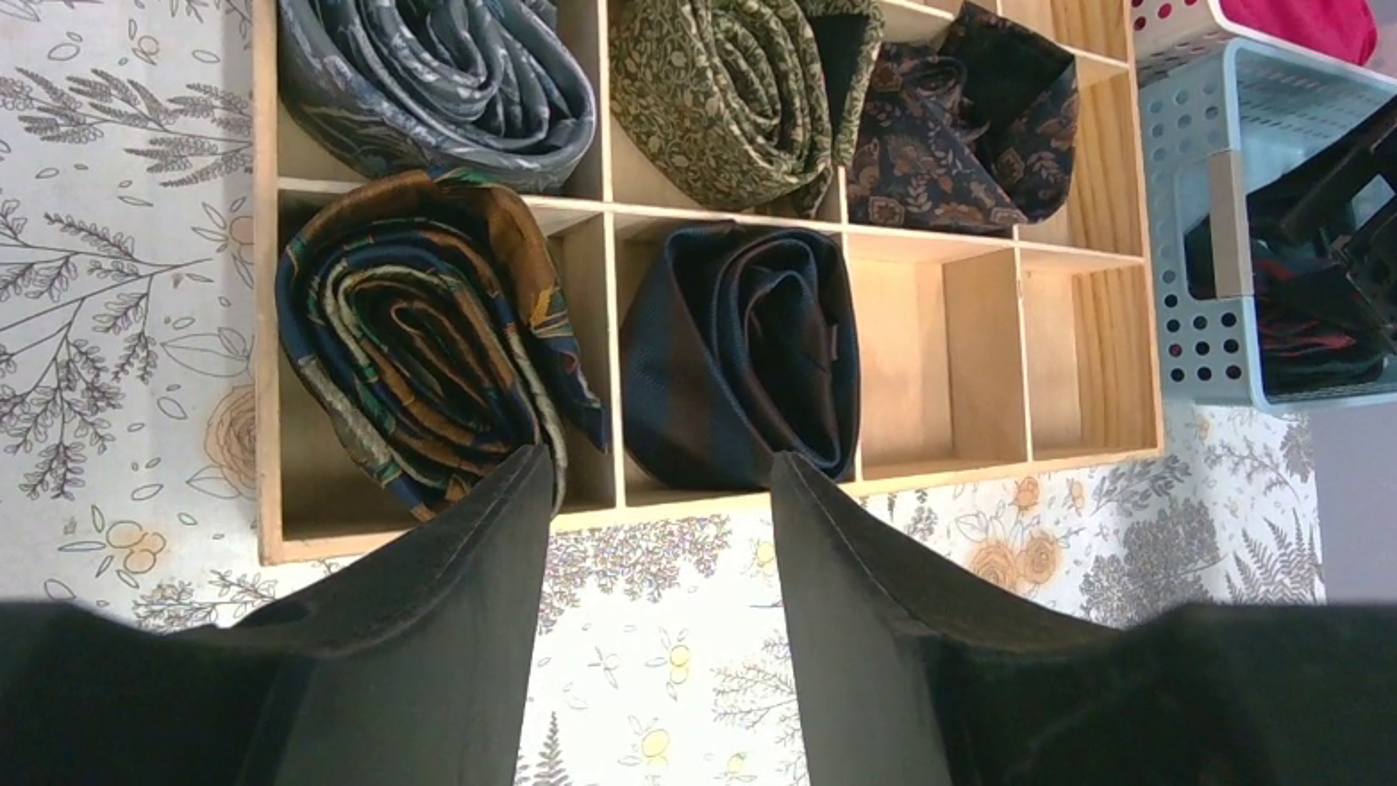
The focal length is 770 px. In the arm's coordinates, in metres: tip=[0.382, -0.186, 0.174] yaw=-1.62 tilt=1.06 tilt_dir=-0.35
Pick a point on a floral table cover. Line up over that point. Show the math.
Floral table cover: at (84, 429)
Going straight down, the gripper lands at: (465, 455)
Error right in the image ≈ -0.119 m
Error up in the image ≈ 0.007 m
Image right, in the arm's axes = (cos(yaw), sin(yaw)) = (cos(-1.62), sin(-1.62)) = (-0.049, -0.999)
Image up, in the arm's axes = (-sin(yaw), cos(yaw)) = (0.999, -0.049)
Move = error right * image right + error up * image up = -0.119 * (-0.049, -0.999) + 0.007 * (0.999, -0.049) = (0.013, 0.119) m
Target = tip + move = (0.382, -0.186) + (0.013, 0.119) = (0.395, -0.067) m
Length of the move = sqrt(0.013^2 + 0.119^2) = 0.120 m
Already lined up (within 0.02 m)? 0.120 >= 0.02, so no
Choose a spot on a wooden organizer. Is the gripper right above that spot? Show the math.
Wooden organizer: at (1010, 392)
Going straight down, the gripper lands at: (465, 455)
Error right in the image ≈ 0.257 m
Error up in the image ≈ 0.032 m
Image right, in the arm's axes = (cos(yaw), sin(yaw)) = (cos(-1.62), sin(-1.62)) = (-0.049, -0.999)
Image up, in the arm's axes = (-sin(yaw), cos(yaw)) = (0.999, -0.049)
Move = error right * image right + error up * image up = 0.257 * (-0.049, -0.999) + 0.032 * (0.999, -0.049) = (0.019, -0.258) m
Target = tip + move = (0.382, -0.186) + (0.019, -0.258) = (0.401, -0.444) m
Length of the move = sqrt(0.019^2 + (-0.258)^2) = 0.259 m
Lined up (within 0.02 m)? 0.259 >= 0.02, so no
